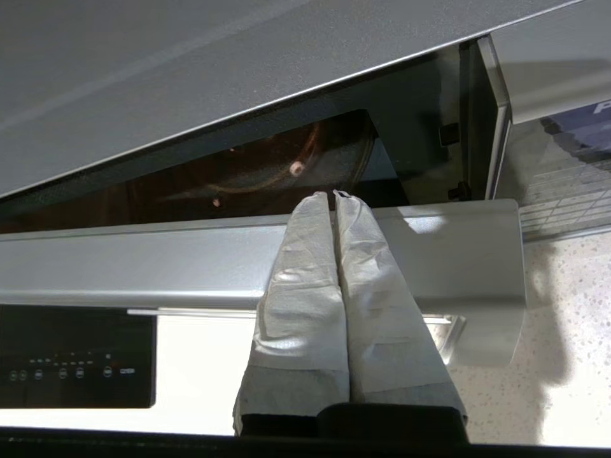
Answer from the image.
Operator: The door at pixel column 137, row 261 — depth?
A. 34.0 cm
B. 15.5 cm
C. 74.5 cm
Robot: B
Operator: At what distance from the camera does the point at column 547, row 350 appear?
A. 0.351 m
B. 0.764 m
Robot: A
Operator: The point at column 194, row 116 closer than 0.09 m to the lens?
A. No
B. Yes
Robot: A
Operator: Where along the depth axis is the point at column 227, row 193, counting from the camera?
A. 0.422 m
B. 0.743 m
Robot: A
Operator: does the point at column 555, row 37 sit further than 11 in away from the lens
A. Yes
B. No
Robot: B
